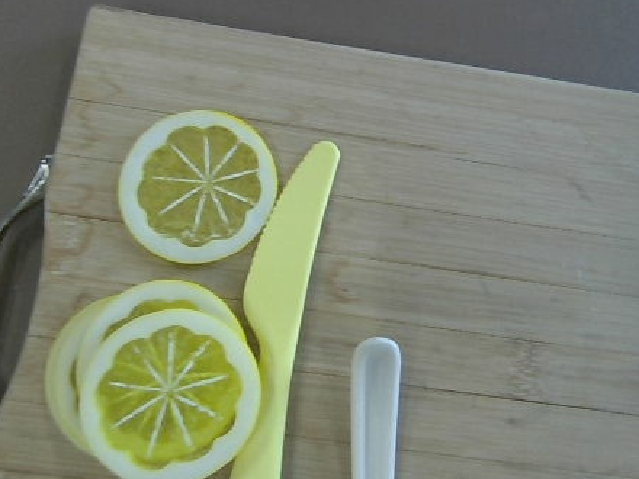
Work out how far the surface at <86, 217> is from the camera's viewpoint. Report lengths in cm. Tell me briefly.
Looking through the camera, the surface at <86, 217> is about 25.6 cm away.
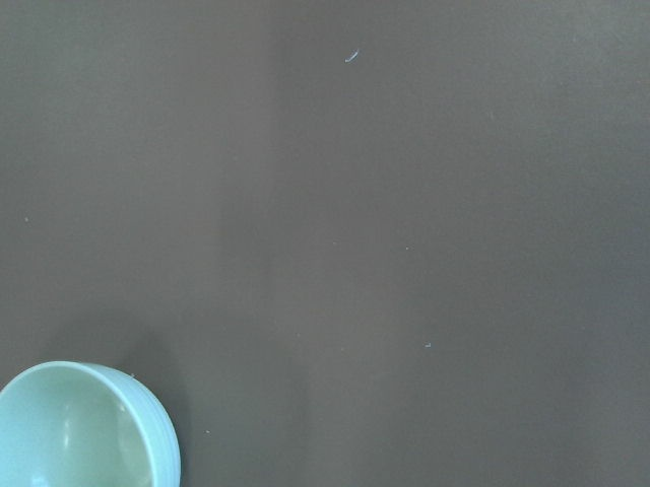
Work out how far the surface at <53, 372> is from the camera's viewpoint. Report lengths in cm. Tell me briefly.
Looking through the camera, the surface at <53, 372> is about 27.3 cm away.
